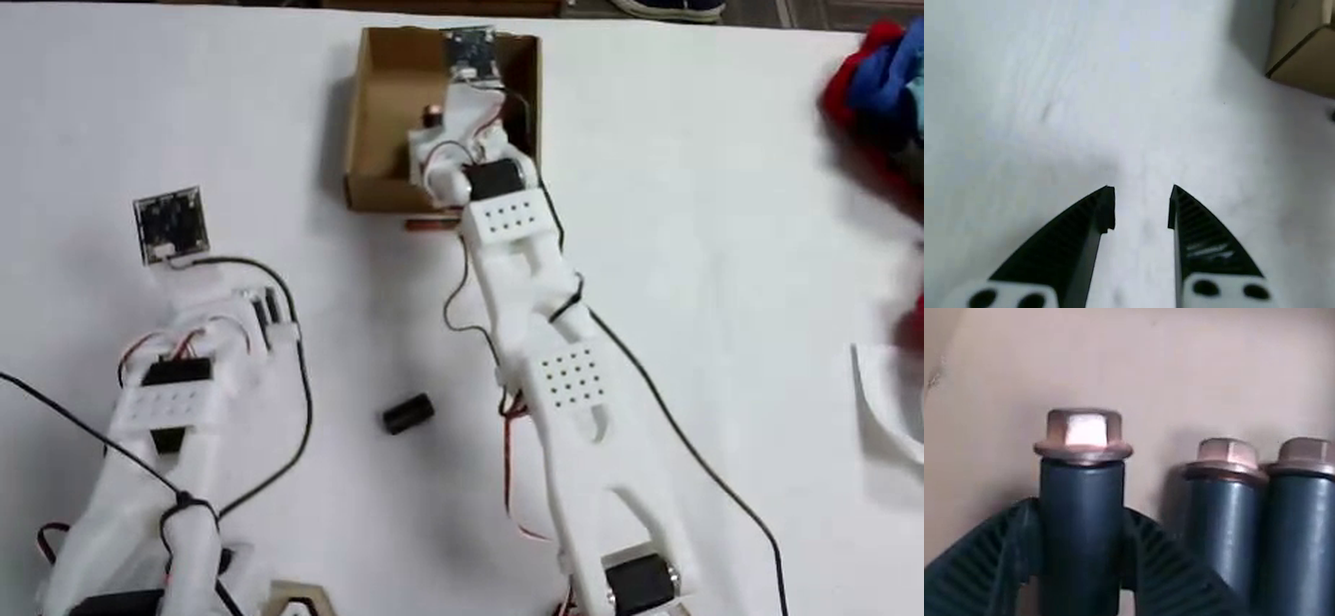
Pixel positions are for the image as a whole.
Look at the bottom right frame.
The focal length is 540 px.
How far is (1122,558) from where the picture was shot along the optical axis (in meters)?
0.12

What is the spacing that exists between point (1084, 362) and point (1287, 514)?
0.08 meters

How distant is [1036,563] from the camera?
0.12 metres

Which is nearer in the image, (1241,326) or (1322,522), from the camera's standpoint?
(1322,522)

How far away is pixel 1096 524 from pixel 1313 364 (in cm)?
8.4

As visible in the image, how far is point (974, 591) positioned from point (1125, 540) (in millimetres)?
38

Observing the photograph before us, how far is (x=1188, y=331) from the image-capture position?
0.543 feet

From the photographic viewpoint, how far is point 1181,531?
14.6 cm

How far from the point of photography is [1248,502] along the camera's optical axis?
0.420ft

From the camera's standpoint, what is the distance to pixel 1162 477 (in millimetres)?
151

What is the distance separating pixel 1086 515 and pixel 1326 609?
0.06 metres

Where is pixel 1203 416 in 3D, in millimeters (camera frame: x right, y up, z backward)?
(21, 13, -156)

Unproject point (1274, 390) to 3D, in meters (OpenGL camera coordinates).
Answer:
(0.042, 0.021, -0.157)

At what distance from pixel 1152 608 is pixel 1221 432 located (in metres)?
0.07

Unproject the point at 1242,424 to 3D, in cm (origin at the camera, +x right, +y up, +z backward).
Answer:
(3.2, 1.1, -15.4)

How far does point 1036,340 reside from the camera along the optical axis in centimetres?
16.9

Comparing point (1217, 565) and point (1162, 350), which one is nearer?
point (1217, 565)

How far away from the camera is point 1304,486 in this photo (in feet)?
0.42

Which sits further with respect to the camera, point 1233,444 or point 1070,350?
point 1070,350

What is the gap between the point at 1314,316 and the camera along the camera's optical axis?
164 millimetres

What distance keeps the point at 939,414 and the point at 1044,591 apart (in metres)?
0.07
